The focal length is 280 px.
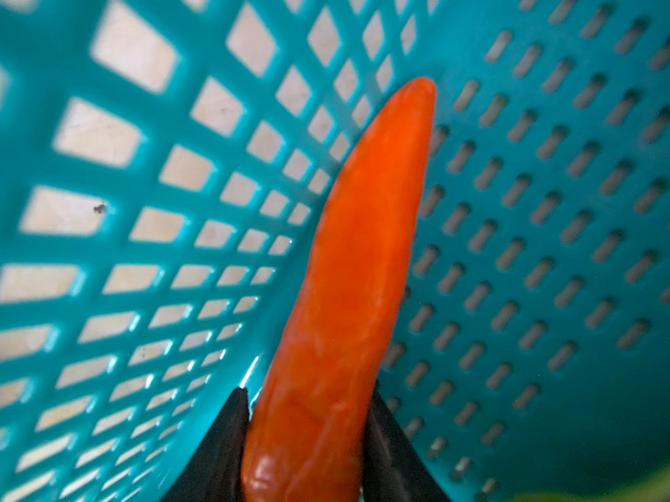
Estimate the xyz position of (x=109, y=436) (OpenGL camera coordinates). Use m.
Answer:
(-0.058, -0.045, -0.068)

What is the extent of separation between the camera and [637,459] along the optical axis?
9.1 cm

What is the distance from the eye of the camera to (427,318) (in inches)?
3.82

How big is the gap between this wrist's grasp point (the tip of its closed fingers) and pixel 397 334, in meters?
0.039

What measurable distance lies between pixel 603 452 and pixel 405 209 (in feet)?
0.285

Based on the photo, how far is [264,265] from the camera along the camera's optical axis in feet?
0.268

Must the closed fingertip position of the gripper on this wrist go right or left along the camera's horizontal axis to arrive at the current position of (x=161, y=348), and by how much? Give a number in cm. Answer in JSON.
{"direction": "left", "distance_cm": 3.1}

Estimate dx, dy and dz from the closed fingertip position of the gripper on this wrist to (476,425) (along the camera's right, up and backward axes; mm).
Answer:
(56, -5, -1)

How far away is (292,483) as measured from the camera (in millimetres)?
69

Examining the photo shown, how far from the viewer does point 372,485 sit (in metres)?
0.077

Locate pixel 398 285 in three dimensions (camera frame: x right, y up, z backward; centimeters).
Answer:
(1.6, -0.8, -7.6)

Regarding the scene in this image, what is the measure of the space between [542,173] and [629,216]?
0.023 m

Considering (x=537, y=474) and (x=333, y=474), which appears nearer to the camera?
(x=333, y=474)

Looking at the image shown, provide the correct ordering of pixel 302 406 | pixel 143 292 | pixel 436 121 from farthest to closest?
pixel 436 121
pixel 302 406
pixel 143 292

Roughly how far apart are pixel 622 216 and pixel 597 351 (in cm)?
3.6

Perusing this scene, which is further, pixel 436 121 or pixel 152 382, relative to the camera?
pixel 436 121

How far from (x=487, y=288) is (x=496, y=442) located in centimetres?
4.5

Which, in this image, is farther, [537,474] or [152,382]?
[537,474]

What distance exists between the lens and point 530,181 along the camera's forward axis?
90 millimetres

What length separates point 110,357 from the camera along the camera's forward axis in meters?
0.054

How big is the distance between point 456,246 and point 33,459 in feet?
0.377

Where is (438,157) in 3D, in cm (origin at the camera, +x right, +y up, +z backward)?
(3.2, 2.8, -9.3)

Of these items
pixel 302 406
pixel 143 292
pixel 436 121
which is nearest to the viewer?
pixel 143 292

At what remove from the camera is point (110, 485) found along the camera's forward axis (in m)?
0.083

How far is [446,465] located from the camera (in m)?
0.099

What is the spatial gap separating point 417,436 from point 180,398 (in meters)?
0.079

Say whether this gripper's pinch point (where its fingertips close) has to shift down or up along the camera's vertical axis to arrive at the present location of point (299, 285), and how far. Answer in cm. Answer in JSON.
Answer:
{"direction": "up", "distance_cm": 3.5}
